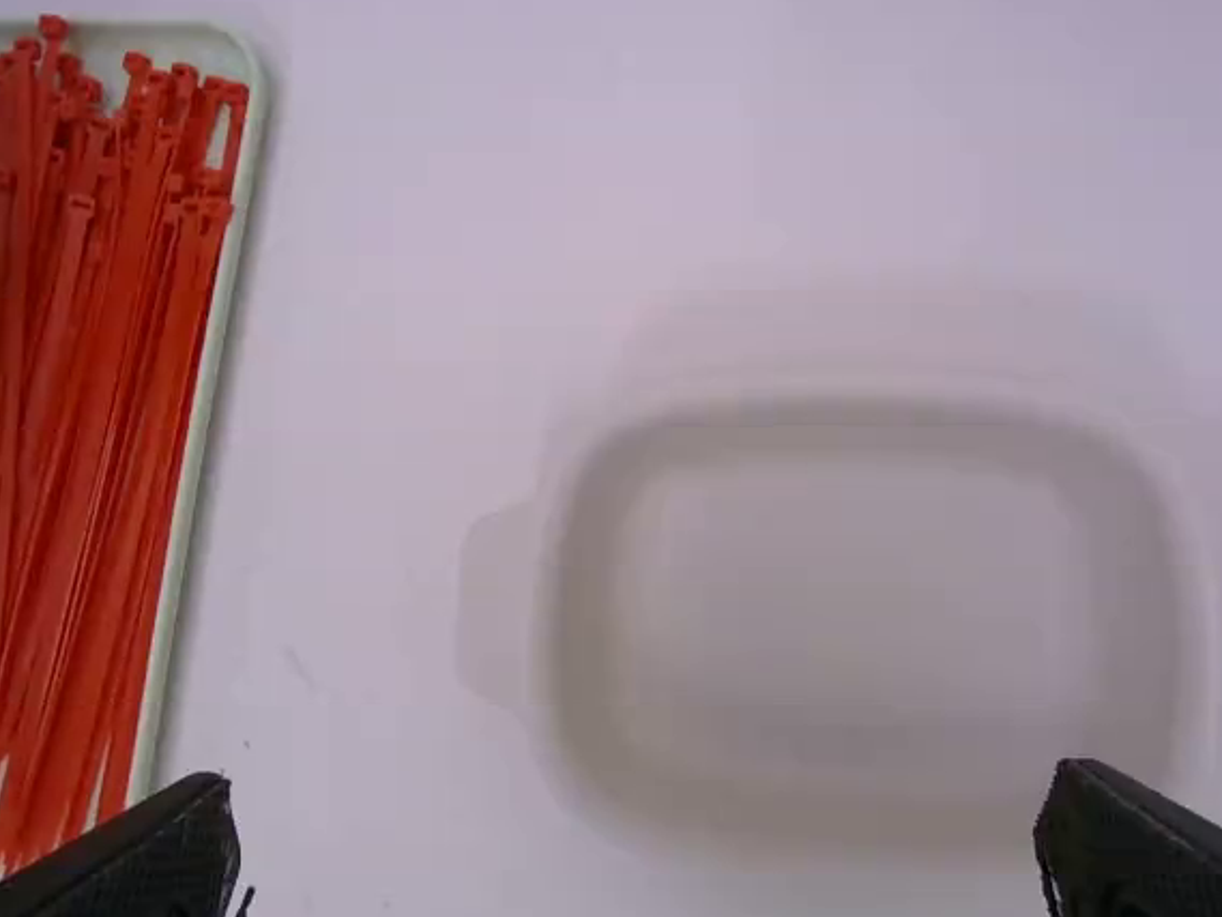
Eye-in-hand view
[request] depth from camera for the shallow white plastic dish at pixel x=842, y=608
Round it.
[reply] Maybe 28 cm.
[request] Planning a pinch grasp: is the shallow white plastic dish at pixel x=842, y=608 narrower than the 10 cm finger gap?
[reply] Nope
